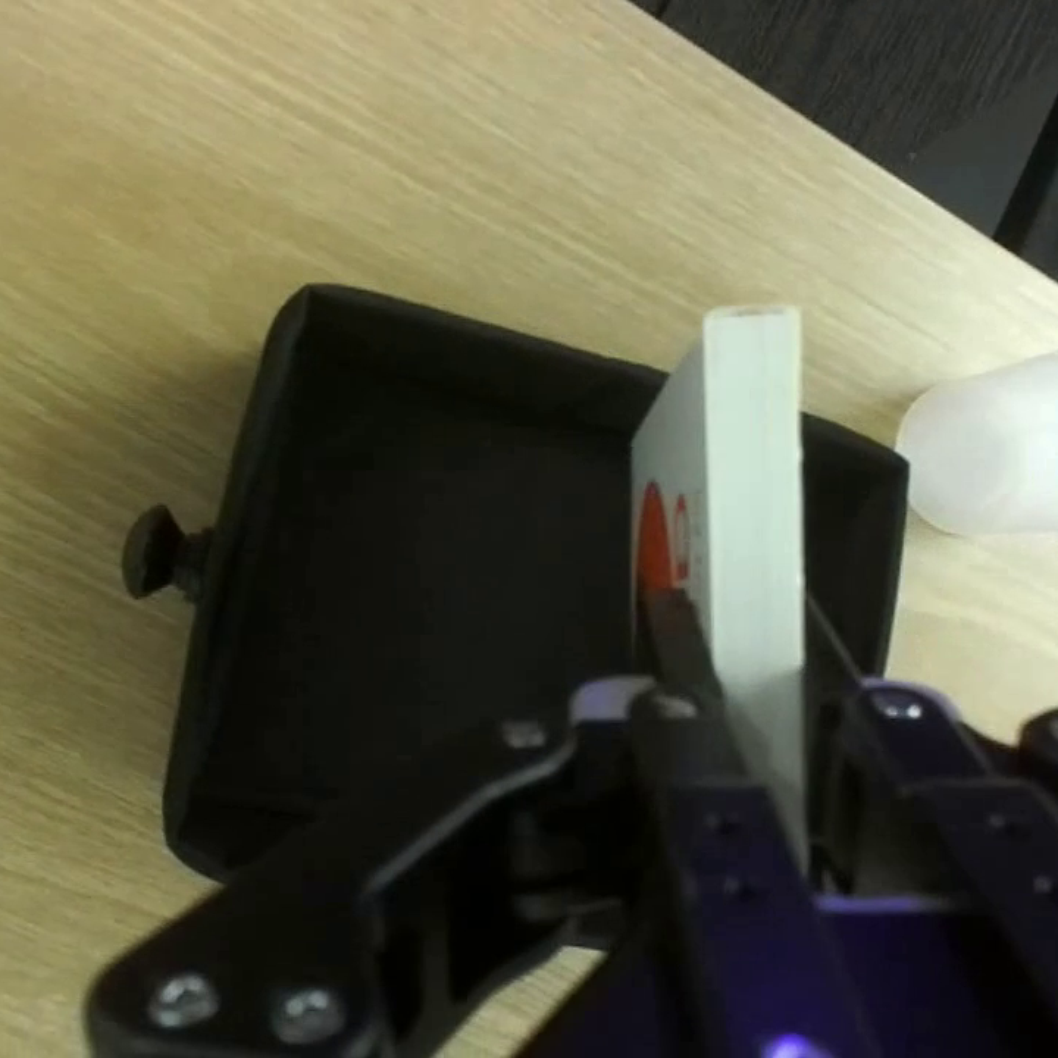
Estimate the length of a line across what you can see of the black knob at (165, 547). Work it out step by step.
True span ≈ 1.9 cm
Endpoints: (159, 589), (171, 513)
Apparent span = √((171 - 159)² + (589 - 513)²) = 77 px
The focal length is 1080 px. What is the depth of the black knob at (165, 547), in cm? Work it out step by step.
Depth = focal length · true span / apparent span = 1080 · 1.9 / 77 = 26.6 cm
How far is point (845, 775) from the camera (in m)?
0.127
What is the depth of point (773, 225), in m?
0.344
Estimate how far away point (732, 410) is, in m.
0.146
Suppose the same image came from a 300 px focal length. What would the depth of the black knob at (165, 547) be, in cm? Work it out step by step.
Depth = focal length · true span / apparent span = 300 · 1.9 / 77 = 7.4 cm
